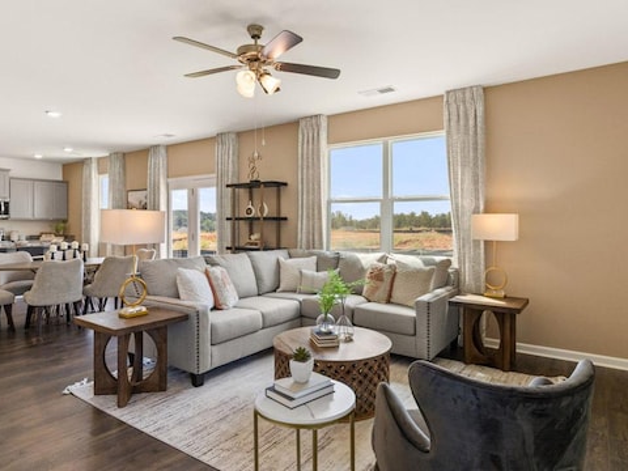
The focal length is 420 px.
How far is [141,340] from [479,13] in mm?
3419

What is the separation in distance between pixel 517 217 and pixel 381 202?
5.34 feet

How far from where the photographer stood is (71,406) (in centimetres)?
293

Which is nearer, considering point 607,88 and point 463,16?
point 463,16

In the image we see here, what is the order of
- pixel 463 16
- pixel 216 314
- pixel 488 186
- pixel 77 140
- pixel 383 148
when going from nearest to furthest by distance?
1. pixel 463 16
2. pixel 216 314
3. pixel 488 186
4. pixel 383 148
5. pixel 77 140

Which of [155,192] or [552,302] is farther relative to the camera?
[155,192]

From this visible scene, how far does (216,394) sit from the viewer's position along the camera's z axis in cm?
314

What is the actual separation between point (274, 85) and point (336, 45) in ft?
2.27

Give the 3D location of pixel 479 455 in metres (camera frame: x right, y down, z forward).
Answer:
(0.50, 0.67, 1.27)

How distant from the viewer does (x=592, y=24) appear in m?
2.98

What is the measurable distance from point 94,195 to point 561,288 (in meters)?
8.43

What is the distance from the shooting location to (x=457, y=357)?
403cm

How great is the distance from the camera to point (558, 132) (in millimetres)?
3963

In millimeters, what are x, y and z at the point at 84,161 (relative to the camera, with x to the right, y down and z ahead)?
(-4863, -1563, 8921)

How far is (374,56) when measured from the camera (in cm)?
358

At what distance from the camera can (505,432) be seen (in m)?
1.25

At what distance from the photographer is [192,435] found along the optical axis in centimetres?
255

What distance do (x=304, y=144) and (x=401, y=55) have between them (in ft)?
7.37

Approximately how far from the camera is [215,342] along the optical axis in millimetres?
3412

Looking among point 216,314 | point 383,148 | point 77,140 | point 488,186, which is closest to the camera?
point 216,314

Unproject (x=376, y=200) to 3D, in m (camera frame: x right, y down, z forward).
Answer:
(0.77, -0.43, 5.21)

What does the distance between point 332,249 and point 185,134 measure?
121 inches

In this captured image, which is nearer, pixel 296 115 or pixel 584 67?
pixel 584 67
